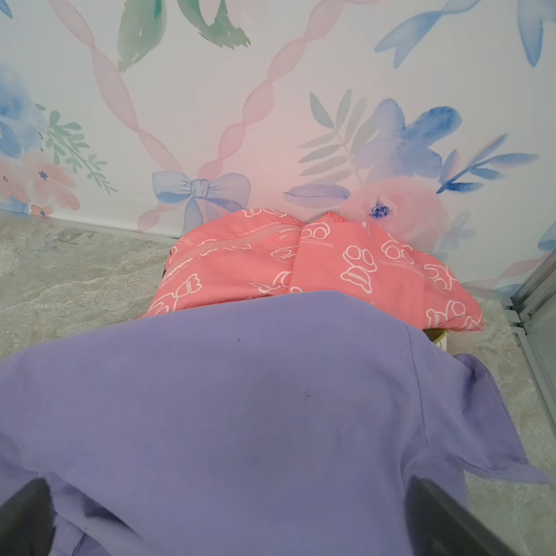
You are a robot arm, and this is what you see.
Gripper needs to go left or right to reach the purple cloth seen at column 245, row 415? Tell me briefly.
Right, judging by the image.
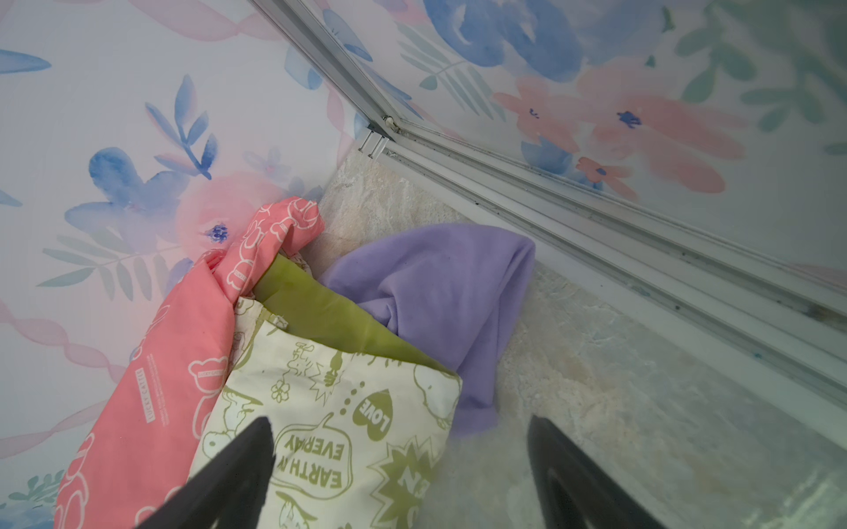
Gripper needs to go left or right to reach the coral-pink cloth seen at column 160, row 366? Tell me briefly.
Left, judging by the image.
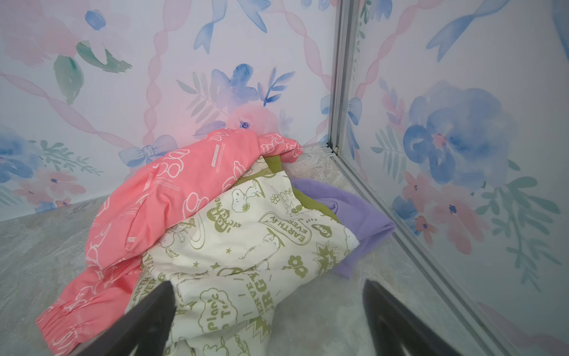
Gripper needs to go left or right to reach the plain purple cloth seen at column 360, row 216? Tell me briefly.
Right, judging by the image.
